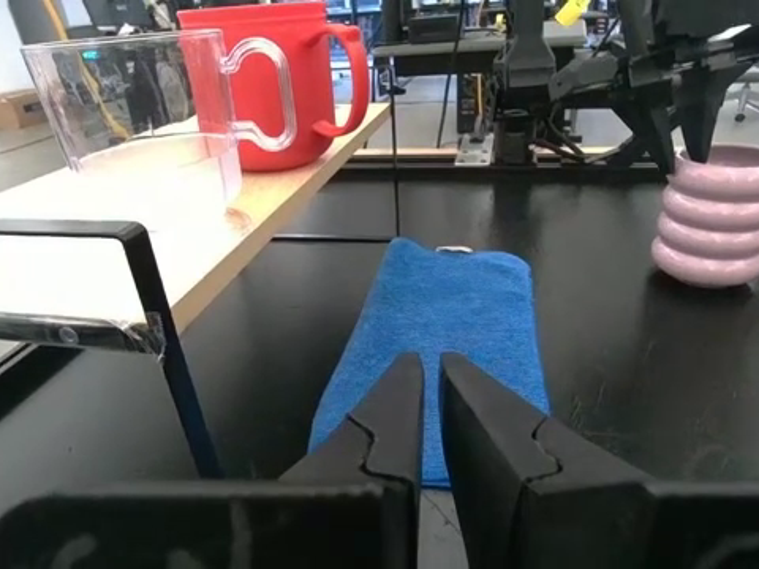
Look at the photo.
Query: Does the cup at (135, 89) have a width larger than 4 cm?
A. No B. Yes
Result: B
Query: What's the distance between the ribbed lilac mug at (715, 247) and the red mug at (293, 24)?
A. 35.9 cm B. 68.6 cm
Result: A
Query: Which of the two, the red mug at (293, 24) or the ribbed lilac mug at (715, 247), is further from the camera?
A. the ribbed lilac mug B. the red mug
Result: A
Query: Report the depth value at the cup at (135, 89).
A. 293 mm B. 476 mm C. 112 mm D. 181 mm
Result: D
